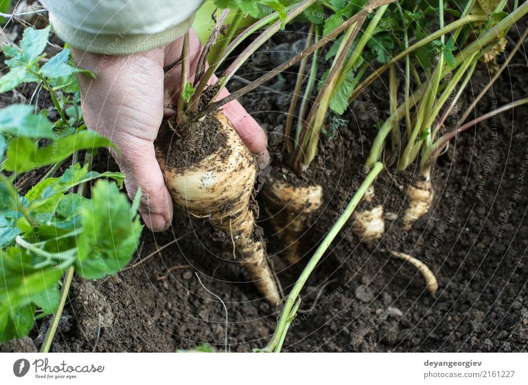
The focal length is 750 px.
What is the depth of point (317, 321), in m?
0.681
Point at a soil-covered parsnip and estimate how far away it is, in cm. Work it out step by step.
Pixel: (218, 189)
Endpoints: (189, 133), (276, 303)
Size in pixels = √((276 - 189)² + (303 - 133)²) = 191 px
True size ≈ 15.7 cm
Depth = focal length · true size / size in pixels = 750 · 15.7 / 191 = 61.6 cm
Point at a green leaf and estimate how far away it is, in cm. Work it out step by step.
Pixel: (51, 152)
Endpoints: (5, 160), (108, 139)
Size in pixels = √((108 - 5)² + (160 - 139)²) = 105 px
True size ≈ 6.0 cm
Depth = focal length · true size / size in pixels = 750 · 6.0 / 105 = 42.9 cm
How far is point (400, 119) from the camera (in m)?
0.706
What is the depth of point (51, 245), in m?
0.463
